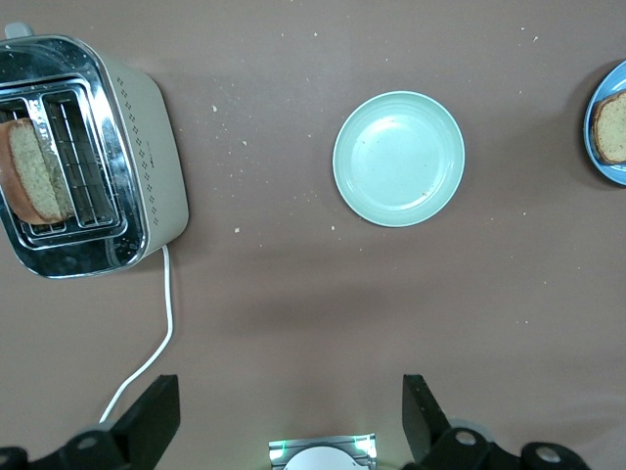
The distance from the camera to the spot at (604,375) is 680 mm.
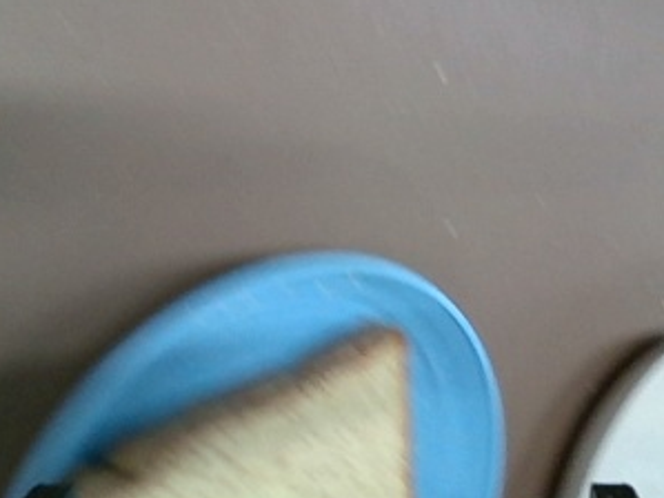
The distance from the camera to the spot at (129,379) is 261 mm.
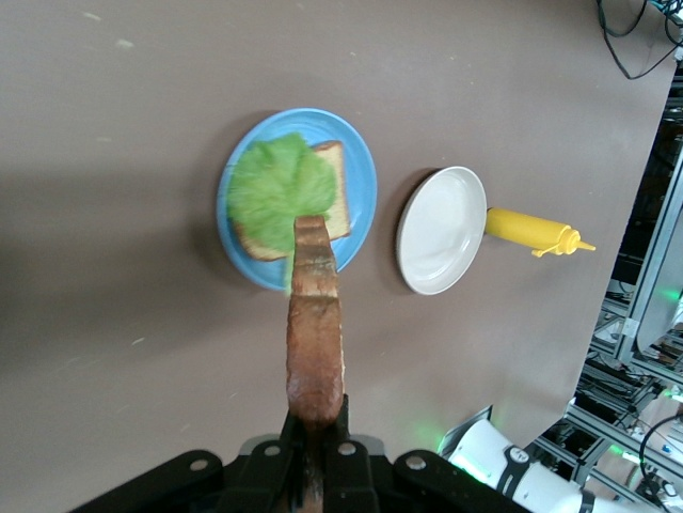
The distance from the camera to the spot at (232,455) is 528 mm.
